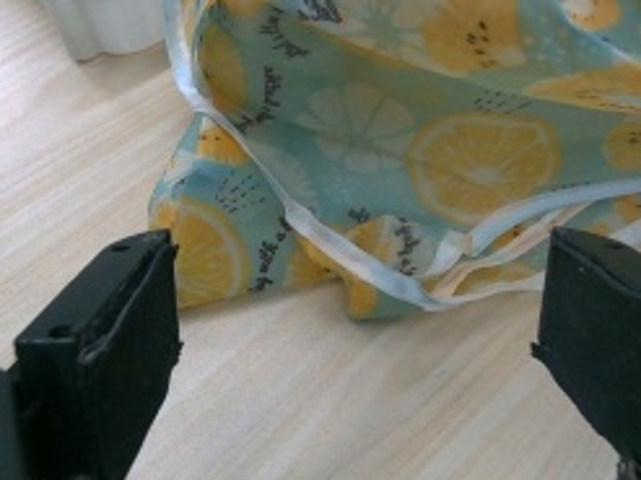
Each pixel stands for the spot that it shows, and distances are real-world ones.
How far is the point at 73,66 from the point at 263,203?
0.140 meters

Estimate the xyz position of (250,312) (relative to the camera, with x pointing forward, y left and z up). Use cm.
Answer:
(19.3, 2.4, -2.5)

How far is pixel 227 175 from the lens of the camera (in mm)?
176

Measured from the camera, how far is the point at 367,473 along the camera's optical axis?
16.7 centimetres

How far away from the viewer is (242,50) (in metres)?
0.151

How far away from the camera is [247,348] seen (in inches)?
7.34

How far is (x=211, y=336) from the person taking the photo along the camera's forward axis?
0.189 m

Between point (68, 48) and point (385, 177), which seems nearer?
point (385, 177)

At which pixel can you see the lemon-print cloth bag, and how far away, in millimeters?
[468, 107], 158 millimeters

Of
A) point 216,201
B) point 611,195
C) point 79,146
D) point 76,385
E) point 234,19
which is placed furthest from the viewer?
point 79,146

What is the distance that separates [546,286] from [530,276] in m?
0.103

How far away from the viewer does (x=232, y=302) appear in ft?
0.640

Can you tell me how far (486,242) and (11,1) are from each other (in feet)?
0.854

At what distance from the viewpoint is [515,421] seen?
175mm

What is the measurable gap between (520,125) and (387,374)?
0.286ft

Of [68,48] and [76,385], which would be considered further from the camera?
[68,48]

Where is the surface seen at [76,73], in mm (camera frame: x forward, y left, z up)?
(253, 111, 76)

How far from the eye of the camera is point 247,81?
160mm
